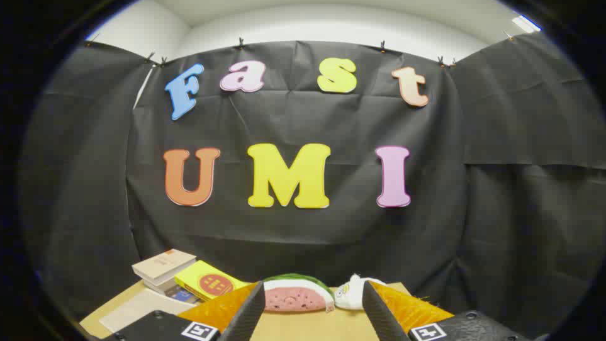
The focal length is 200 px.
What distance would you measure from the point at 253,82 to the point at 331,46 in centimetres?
49.1

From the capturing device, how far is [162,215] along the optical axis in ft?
2.75

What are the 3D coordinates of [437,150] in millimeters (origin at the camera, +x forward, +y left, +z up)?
(839, -652, 138)

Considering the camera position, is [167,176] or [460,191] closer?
[460,191]

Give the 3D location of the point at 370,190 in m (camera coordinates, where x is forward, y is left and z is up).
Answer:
(0.827, -0.288, -0.096)

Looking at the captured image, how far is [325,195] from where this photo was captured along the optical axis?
83.6 cm

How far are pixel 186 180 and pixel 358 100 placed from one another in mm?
933

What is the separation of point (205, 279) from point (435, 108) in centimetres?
135.6

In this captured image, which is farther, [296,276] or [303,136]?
[303,136]

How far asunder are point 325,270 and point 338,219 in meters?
0.27

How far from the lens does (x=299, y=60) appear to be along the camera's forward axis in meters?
0.93

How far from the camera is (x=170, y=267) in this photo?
55.1 centimetres

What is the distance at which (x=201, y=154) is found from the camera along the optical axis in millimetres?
893

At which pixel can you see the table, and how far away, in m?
(315, 335), 0.380 m

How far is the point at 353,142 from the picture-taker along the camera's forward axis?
878 mm

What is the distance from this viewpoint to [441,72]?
34.10 inches

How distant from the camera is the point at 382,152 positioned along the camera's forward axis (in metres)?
0.86

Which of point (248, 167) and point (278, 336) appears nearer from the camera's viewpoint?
point (278, 336)
